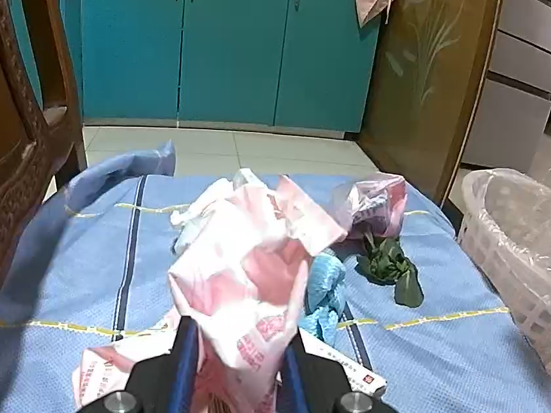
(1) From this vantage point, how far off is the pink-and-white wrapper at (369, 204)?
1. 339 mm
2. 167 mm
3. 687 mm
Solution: 1
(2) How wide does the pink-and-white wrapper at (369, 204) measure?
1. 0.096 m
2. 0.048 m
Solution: 2
